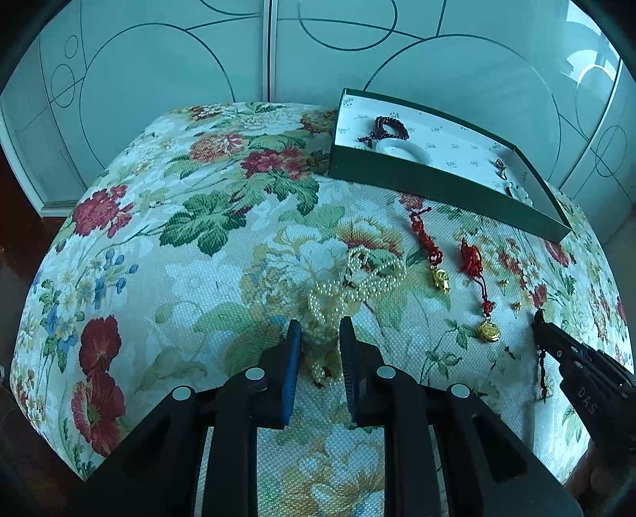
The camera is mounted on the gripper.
foreground pick, pixel 222,314 vs pixel 441,416:
pixel 441,416
pixel 266,86 farther than pixel 318,162 by:
10.4 cm
pixel 293,265 camera distance:
16.2 cm
which farther pixel 169,297 or pixel 280,364:
pixel 169,297
